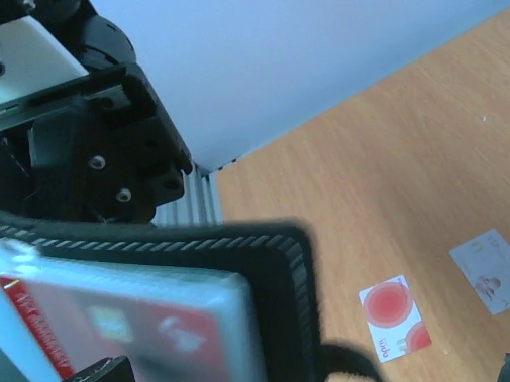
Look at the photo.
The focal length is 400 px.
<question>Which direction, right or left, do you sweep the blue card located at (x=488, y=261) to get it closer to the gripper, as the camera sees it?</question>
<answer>left</answer>
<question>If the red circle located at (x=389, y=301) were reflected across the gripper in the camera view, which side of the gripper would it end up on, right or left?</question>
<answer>left</answer>
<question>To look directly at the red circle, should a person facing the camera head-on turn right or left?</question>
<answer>left</answer>
